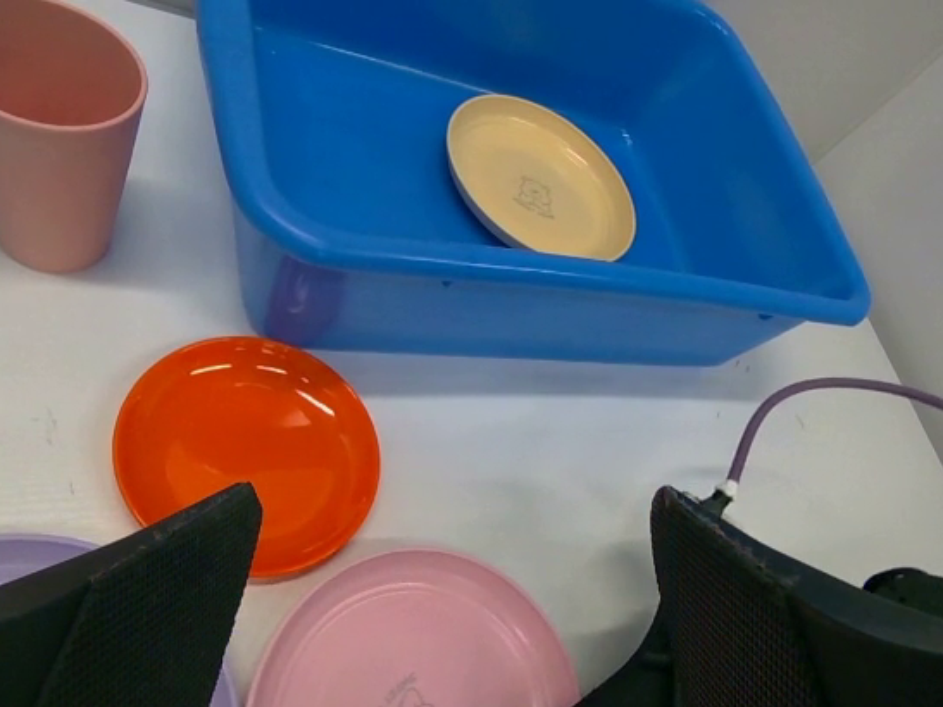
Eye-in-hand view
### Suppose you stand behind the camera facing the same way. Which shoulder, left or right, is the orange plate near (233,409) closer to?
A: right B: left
B

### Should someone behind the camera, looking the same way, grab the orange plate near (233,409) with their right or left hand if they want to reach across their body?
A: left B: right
B

